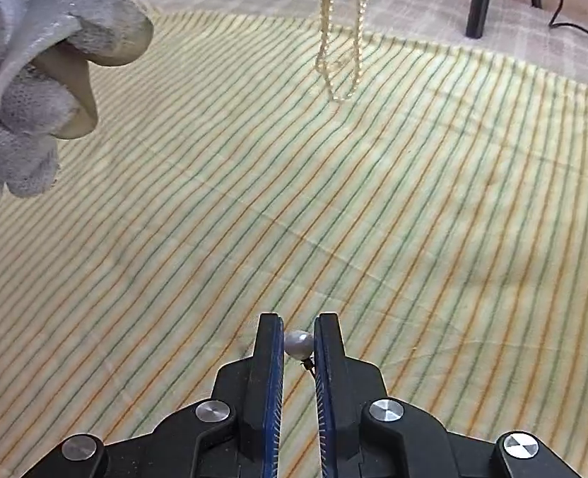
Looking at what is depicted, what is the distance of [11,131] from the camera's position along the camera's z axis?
0.11m

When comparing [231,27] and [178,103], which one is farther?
[231,27]

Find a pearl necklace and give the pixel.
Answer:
[340, 41]

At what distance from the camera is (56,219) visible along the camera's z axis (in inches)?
9.85

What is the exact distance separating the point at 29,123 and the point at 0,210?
7.94 inches

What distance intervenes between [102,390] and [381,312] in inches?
5.39

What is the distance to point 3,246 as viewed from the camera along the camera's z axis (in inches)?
9.52

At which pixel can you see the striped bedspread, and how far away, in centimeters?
(449, 182), 23.6 centimeters

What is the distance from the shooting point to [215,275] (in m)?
0.22

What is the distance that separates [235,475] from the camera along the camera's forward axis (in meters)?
0.07

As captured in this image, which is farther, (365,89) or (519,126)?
(365,89)

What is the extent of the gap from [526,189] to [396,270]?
99mm

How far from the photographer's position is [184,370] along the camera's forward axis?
188 millimetres

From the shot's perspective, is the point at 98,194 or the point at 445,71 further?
the point at 445,71

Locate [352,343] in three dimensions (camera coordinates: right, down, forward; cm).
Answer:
(2.6, 4.6, 18.9)

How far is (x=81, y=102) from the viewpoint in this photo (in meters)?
0.12

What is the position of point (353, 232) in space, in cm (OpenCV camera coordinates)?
(3.0, -0.3, 22.3)

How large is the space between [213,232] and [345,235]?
2.79 inches

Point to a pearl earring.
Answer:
[298, 346]

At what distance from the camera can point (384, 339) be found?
0.19 metres
